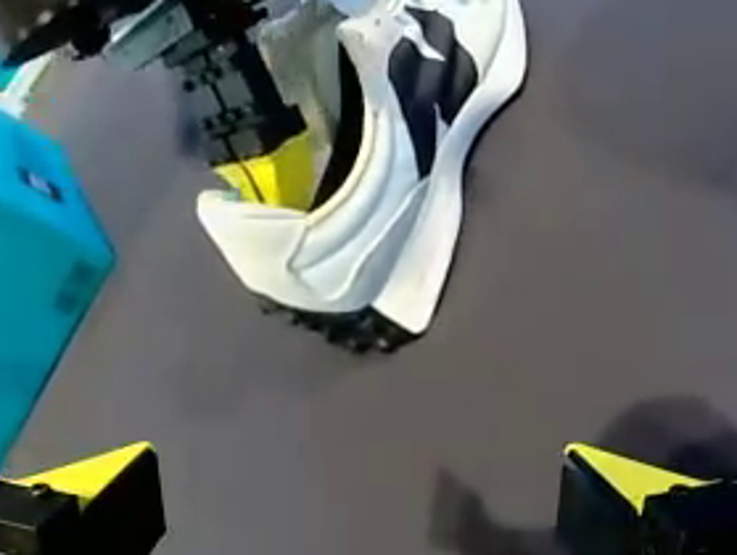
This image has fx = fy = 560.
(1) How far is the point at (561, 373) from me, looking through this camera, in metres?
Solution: 0.242 m.
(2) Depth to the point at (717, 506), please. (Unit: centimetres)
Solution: 6.8 cm.
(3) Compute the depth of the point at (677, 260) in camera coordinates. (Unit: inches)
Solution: 9.1 in.
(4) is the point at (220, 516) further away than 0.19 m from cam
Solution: Yes.
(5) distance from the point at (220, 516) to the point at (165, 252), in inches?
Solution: 8.7 in.
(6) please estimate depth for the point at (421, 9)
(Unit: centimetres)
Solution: 27.8 cm.
